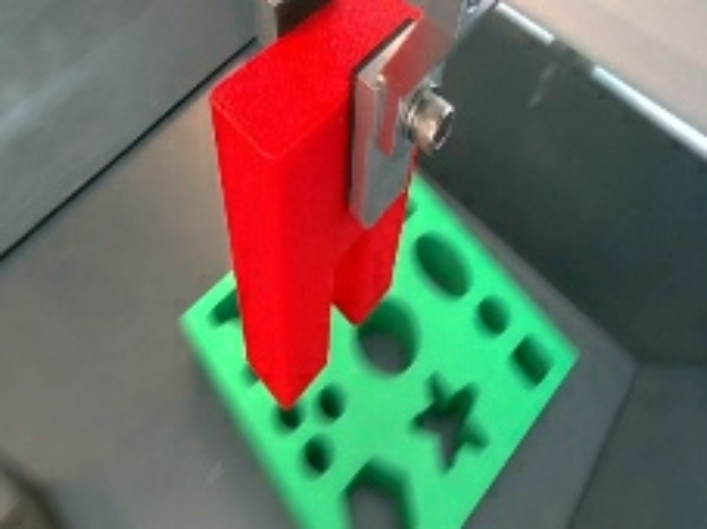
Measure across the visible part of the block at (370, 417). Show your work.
Actual size ≈ 24.5 cm
Edge pixels: (268, 478), (544, 315)
Size in pixels = √((544 − 268)² + (478 − 315)²) = 321 px
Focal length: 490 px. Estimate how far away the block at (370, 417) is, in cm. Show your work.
Depth = focal length × actual size ÷ size in pixels = 490 × 24.5 ÷ 321 = 37.4 cm
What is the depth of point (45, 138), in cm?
48.3
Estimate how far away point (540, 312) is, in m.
0.462
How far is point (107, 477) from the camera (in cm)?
39.2
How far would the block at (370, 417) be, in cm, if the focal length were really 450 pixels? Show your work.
Depth = focal length × actual size ÷ size in pixels = 450 × 24.5 ÷ 321 = 34.3 cm
